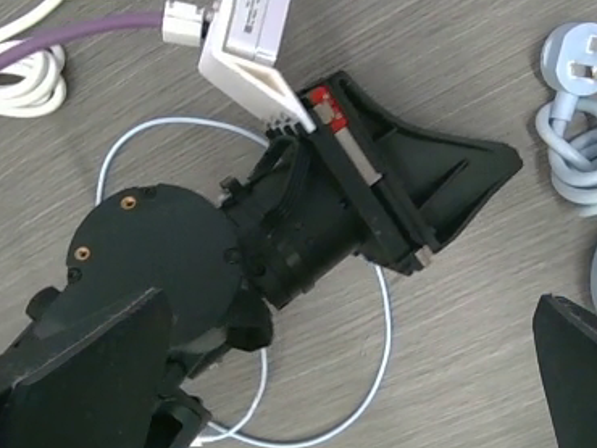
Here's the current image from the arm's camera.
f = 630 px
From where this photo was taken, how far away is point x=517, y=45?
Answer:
33.5 centimeters.
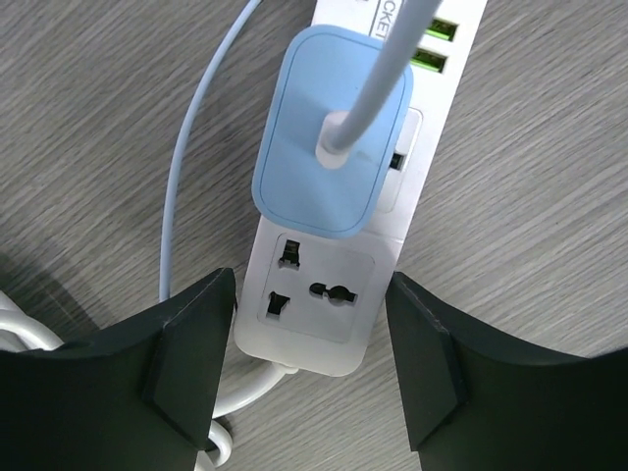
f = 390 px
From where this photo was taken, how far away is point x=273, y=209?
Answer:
11.1 centimeters.
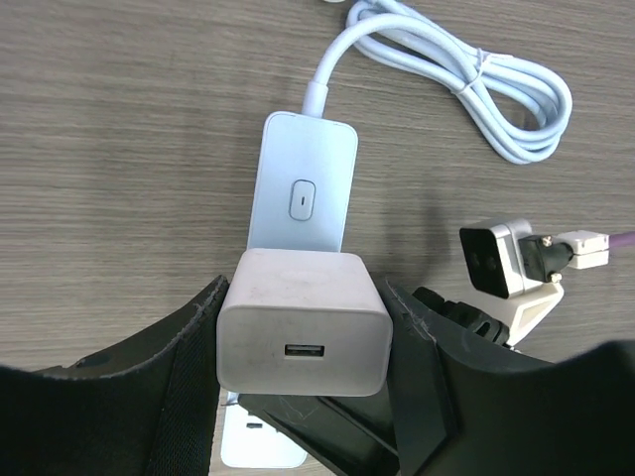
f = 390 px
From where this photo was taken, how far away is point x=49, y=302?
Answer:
22.6 centimeters.
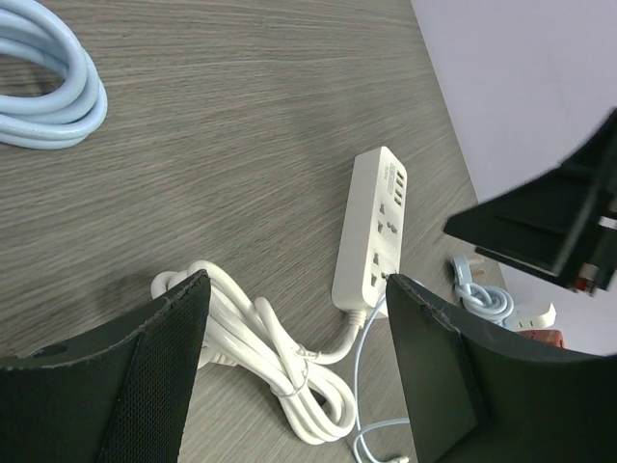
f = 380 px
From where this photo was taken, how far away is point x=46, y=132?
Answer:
16.5 centimeters.
